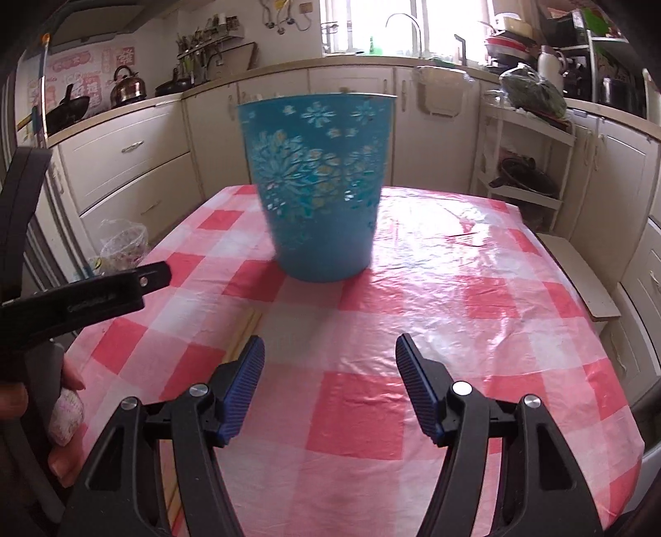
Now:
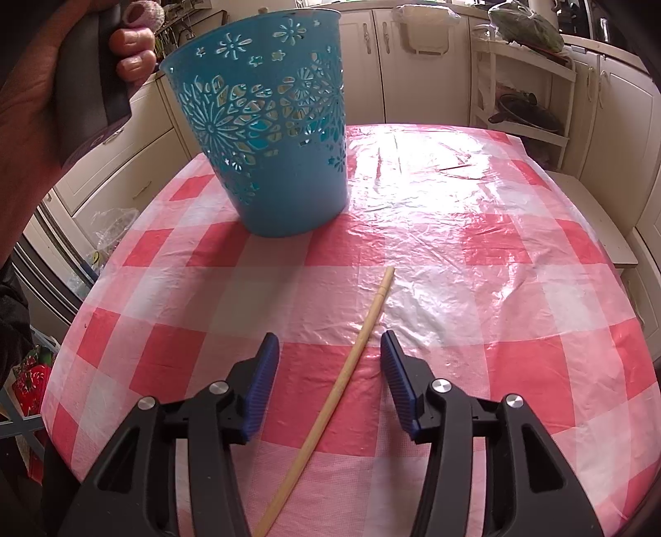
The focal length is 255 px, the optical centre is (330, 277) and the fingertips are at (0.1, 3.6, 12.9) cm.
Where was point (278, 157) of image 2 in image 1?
[330, 215]
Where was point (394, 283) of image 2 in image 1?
[412, 330]
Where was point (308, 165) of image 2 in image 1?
[351, 225]
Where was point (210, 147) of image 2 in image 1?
[272, 195]
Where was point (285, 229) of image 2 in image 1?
[322, 276]
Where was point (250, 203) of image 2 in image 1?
[295, 249]
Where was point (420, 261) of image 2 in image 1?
[432, 313]
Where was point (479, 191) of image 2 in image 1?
[480, 257]
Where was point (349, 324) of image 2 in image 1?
[378, 359]
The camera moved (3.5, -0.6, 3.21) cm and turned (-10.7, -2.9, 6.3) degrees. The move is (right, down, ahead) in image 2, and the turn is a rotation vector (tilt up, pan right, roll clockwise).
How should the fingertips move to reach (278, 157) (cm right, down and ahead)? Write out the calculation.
In image 1: (330, 215)
Lens distortion: too large to triangulate
Depth by eye: about 14.0 cm
Right of the camera: about -3.2 cm
Down from the camera: about -7.3 cm
Offset = (right, down, depth) - fingertips = (-3.2, -7.3, 14.0) - (0.1, 3.6, 12.9) = (-3.3, -10.9, 1.1) cm
Between the fingers? no
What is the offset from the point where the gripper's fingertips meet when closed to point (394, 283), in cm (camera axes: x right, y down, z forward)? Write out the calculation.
In image 1: (412, 330)
Lens distortion: too large to triangulate
Depth by eye: about 15.1 cm
Right of the camera = (x - centre x) * depth / focal length = (394 - 330) * 15.1 / 255 = 3.8 cm
Down from the camera = (y - centre y) * depth / focal length = (283 - 277) * 15.1 / 255 = 0.4 cm
Offset = (right, down, depth) - fingertips = (3.8, 0.4, 15.1) - (0.1, 3.6, 12.9) = (3.7, -3.2, 2.2) cm
Between the fingers? no
